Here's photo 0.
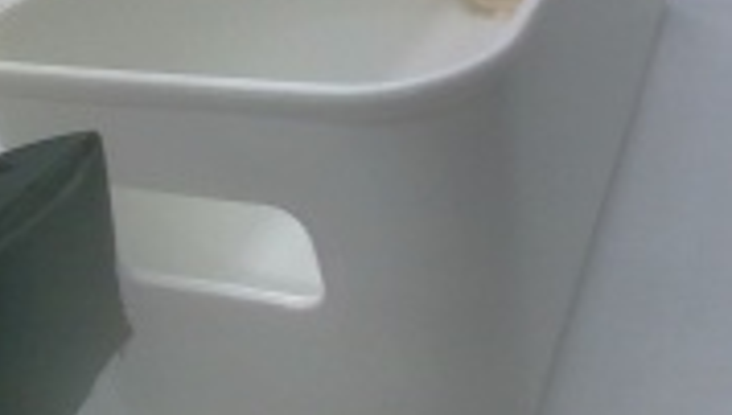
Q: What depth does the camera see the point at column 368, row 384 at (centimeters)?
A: 15.9 centimetres from the camera.
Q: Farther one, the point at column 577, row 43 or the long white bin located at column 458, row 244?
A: I think the point at column 577, row 43.
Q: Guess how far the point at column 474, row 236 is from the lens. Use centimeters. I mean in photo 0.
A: It's roughly 13.7 centimetres from the lens.
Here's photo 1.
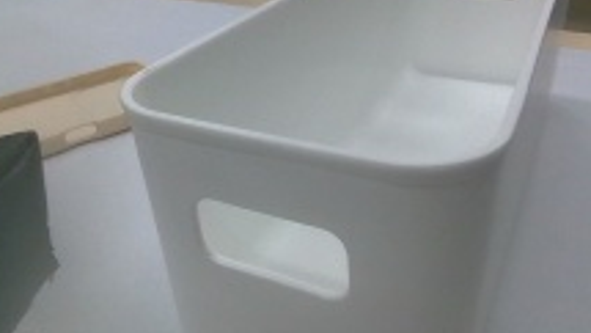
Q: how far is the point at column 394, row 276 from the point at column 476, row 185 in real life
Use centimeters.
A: 2.9 centimetres or so.
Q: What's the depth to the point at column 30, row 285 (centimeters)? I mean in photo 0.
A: It's about 8.0 centimetres away.
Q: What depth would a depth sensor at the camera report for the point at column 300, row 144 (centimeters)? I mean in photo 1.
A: I'd say 12.9 centimetres.
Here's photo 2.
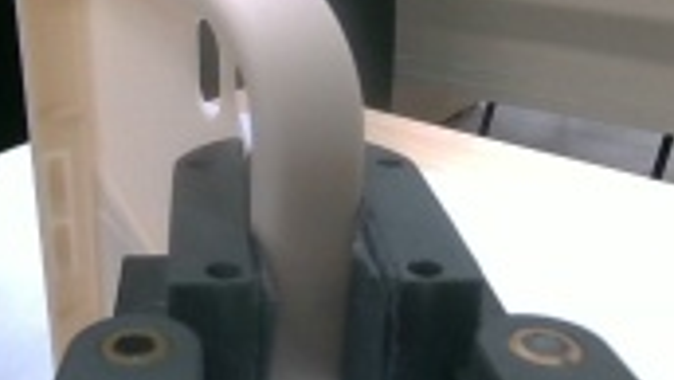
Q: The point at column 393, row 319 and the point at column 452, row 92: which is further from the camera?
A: Probably the point at column 452, row 92.
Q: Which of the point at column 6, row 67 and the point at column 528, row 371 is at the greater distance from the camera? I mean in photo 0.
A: The farther one is the point at column 528, row 371.
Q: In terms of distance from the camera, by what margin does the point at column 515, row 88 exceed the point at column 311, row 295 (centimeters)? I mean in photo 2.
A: Roughly 163.0 centimetres.
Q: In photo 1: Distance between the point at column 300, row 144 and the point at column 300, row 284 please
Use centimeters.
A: It comes to 4.2 centimetres.
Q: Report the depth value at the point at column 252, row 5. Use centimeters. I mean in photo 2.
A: Depth: 8.7 centimetres.
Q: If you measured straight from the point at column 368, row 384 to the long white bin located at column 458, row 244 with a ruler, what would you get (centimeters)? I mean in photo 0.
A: I get 3.6 centimetres.
